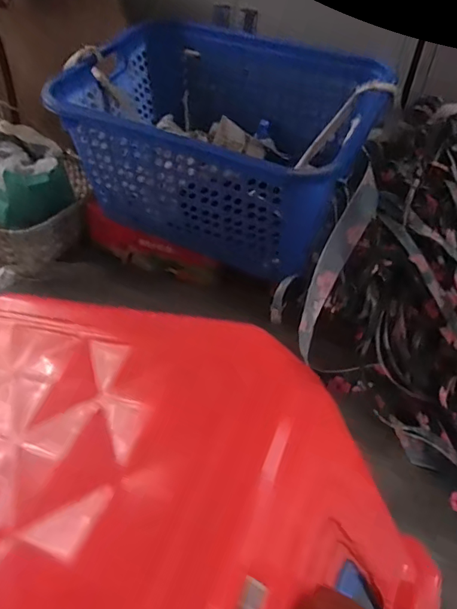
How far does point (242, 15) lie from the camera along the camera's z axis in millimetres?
1175

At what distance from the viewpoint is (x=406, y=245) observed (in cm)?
79.6

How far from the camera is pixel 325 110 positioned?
3.723 feet

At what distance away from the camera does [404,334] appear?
0.863 metres

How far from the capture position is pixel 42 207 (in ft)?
4.338

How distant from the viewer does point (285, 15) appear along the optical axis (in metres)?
1.105

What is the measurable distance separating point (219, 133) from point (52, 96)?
432 millimetres

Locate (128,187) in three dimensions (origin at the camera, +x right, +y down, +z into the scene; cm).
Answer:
(-22.0, -25.8, 105.6)

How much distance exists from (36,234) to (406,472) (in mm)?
1036

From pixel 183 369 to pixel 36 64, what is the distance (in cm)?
151.1

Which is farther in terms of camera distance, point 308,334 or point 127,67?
point 127,67

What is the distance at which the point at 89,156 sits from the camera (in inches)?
41.63

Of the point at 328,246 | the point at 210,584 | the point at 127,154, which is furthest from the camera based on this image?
the point at 127,154

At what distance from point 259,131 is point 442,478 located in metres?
0.916

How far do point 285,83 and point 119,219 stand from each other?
533mm

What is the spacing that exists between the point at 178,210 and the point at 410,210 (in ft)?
1.574

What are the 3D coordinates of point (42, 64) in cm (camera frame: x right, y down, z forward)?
(-55.8, -72.0, 144.0)

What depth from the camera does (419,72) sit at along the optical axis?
1.091m

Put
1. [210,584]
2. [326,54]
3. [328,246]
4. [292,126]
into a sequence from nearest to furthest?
[210,584], [328,246], [326,54], [292,126]

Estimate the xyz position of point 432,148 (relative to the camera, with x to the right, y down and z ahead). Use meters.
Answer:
(0.380, -0.290, 0.891)

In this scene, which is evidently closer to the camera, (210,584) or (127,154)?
(210,584)

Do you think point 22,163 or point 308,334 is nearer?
point 308,334

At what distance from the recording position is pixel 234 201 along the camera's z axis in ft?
3.018
